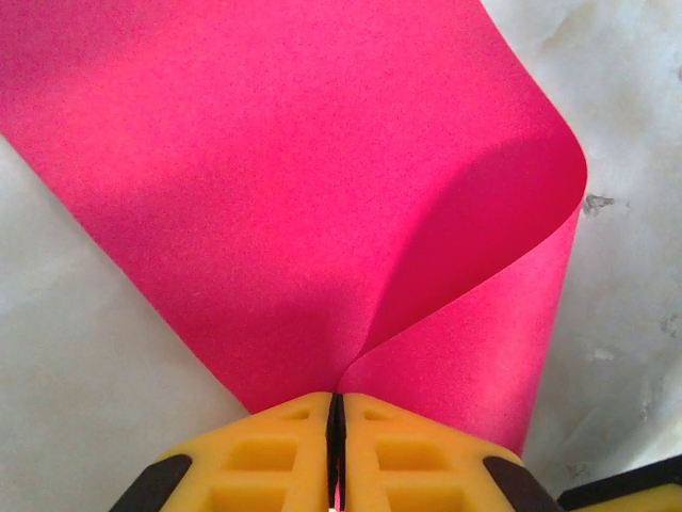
The paper at column 335, row 187 is at a depth of 9 cm.
To center the paper at column 335, row 187 on the tool axis, the gripper moves 0 cm to the left and 5 cm up.
